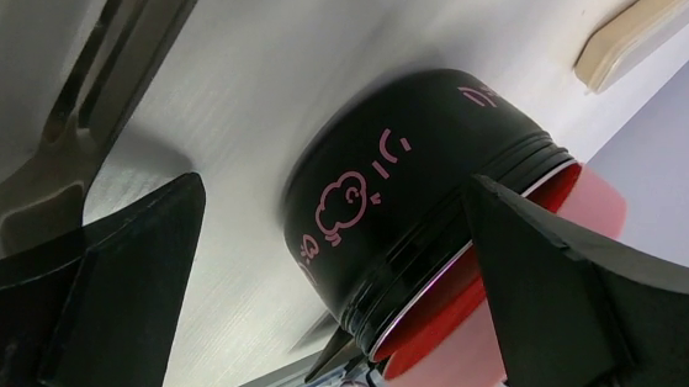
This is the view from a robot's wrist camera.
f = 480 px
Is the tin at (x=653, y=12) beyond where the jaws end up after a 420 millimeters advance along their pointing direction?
Nope
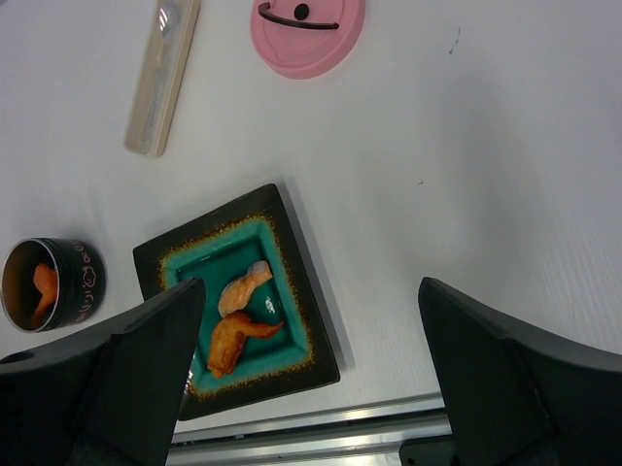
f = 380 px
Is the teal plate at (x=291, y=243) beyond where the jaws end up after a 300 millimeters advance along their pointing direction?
Nope
